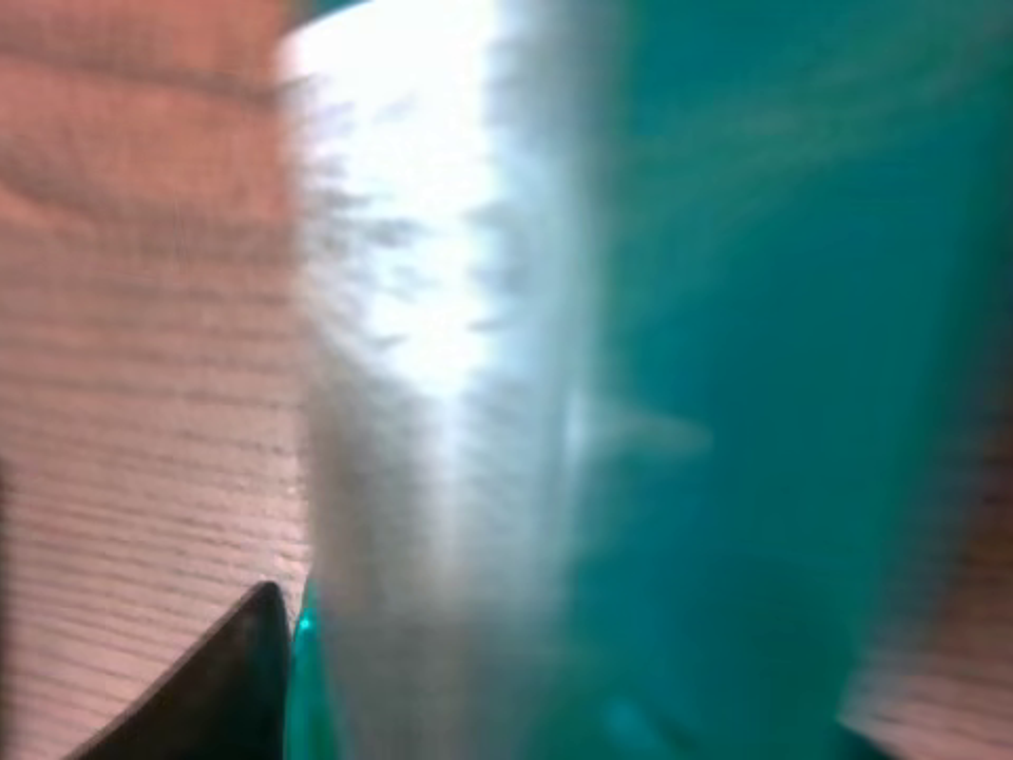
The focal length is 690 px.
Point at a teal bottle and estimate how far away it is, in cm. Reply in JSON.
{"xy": [680, 214], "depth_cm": 8.2}
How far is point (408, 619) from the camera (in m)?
0.10
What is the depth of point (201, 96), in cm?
9.5
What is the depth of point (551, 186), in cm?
8.5
